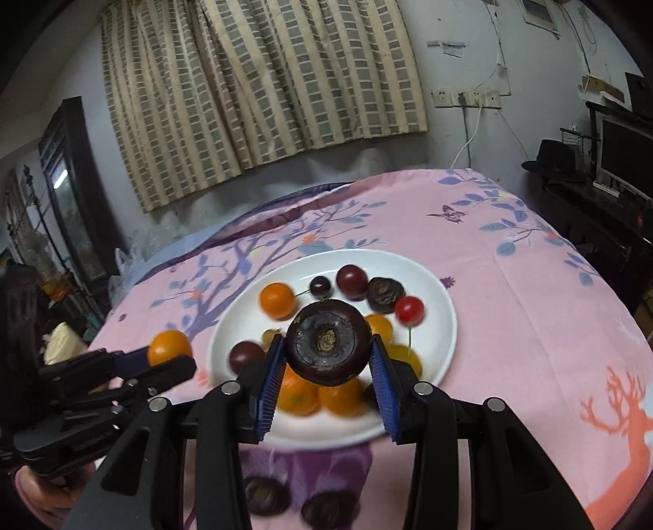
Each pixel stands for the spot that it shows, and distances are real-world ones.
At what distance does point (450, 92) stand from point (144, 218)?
1.72 metres

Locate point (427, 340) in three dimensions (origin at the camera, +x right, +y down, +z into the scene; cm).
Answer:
(9.5, 5.9, 22.0)

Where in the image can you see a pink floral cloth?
[510, 310]

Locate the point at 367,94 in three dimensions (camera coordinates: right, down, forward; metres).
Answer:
(0.136, -0.631, 0.689)

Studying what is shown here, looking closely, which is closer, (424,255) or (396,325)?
(396,325)

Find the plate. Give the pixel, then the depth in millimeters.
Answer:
[439,310], 228 millimeters

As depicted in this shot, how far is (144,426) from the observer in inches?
1.94

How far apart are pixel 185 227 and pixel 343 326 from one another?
54.16 inches

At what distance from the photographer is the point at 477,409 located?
0.07 metres

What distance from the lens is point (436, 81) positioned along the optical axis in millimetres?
731

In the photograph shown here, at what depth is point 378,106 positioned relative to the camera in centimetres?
71.6

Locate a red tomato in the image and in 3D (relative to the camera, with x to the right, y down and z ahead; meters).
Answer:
(409, 310), at (0.079, 0.031, 0.235)

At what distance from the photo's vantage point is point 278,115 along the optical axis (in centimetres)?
78.0

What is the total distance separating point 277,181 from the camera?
1.05 m

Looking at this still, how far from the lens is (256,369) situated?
0.09m

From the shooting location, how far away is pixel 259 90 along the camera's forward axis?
28.63 inches

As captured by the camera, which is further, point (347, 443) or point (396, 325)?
point (396, 325)

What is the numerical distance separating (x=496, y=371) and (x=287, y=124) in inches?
37.54

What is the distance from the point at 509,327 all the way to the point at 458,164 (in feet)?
3.21

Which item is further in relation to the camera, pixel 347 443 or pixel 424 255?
pixel 424 255

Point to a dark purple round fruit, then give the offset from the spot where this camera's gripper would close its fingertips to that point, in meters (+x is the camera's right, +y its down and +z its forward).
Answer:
[329, 351], offset (-0.001, -0.004, -0.019)
